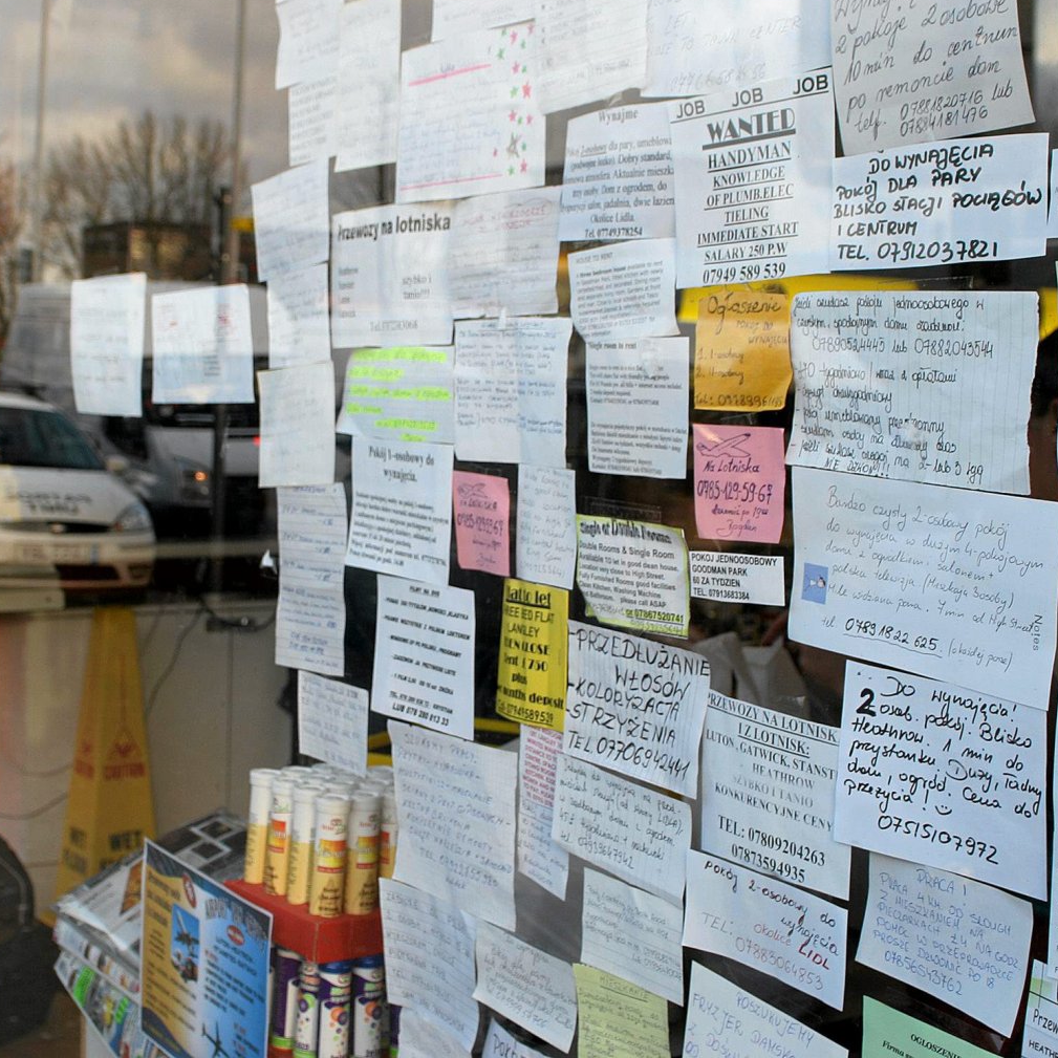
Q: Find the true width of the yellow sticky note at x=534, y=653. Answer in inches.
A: 2.5 in
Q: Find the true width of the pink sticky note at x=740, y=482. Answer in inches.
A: 2.9 in
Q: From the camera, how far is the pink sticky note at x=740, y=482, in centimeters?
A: 163.7 cm
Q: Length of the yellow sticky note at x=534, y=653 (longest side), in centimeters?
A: 12.6 cm
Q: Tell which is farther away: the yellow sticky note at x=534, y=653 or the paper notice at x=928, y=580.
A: the yellow sticky note
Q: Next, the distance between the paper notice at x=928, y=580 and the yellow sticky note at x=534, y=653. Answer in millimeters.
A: 438 mm
